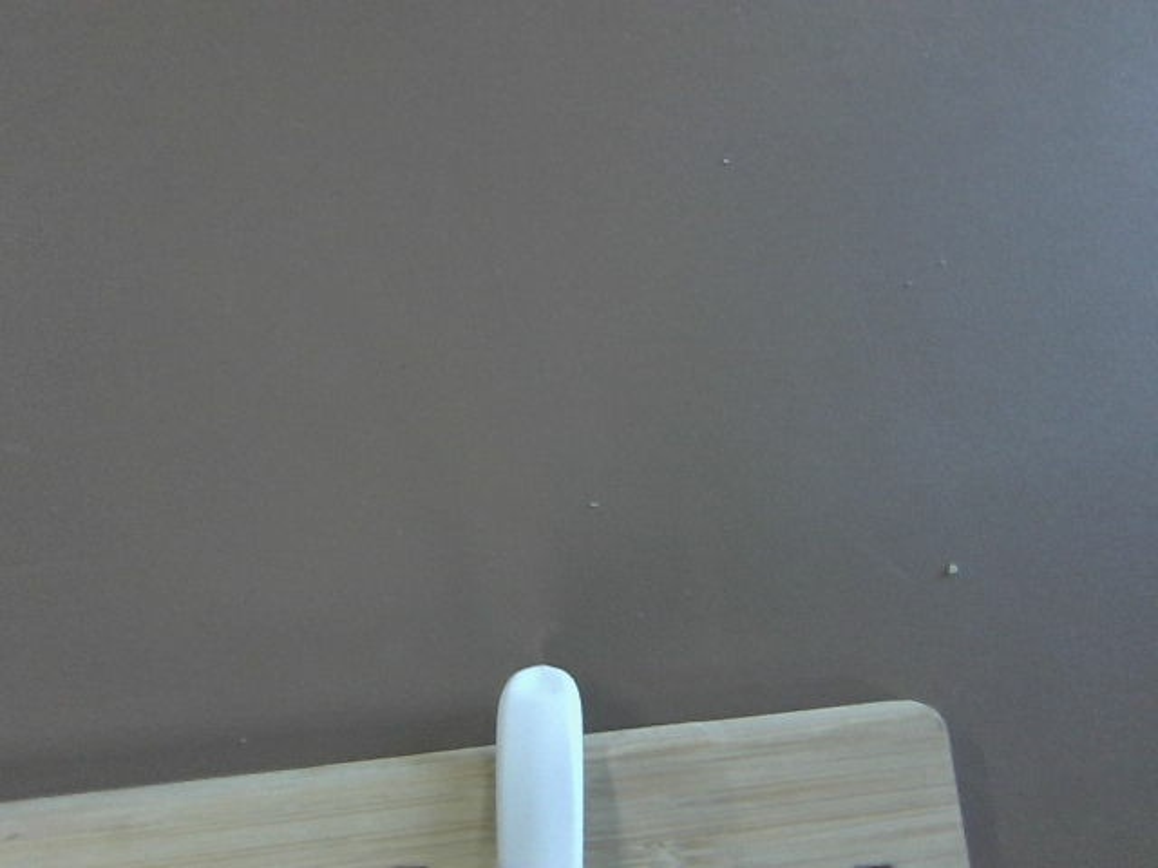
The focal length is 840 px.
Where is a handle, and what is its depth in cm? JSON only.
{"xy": [540, 713], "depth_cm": 16.6}
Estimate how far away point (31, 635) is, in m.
0.186
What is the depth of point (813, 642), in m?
0.193
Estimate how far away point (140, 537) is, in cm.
19.1
